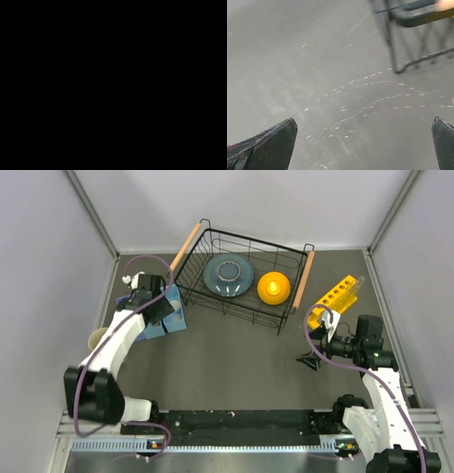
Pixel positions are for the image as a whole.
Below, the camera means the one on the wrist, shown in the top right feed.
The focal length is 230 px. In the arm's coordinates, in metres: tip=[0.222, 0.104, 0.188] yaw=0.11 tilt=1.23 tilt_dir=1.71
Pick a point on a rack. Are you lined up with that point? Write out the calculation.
Rack: pixel (436, 38)
Going straight down, the gripper lands at: (374, 154)
Offset right in the image ~ 0.098 m
Offset up in the image ~ 0.176 m
Image right, in the arm's axes = (cos(yaw), sin(yaw)) = (cos(0.11), sin(0.11)) = (0.994, 0.110)
Image up, in the arm's axes = (-sin(yaw), cos(yaw)) = (-0.110, 0.994)
Move = offset right * image right + offset up * image up = 0.098 * (0.994, 0.110) + 0.176 * (-0.110, 0.994) = (0.078, 0.186) m
Goal = tip + move = (0.222, 0.104) + (0.078, 0.186) = (0.300, 0.290) m
Length of the move = sqrt(0.078**2 + 0.186**2) = 0.202 m
Lined up (within 0.02 m)? 0.202 >= 0.02, so no
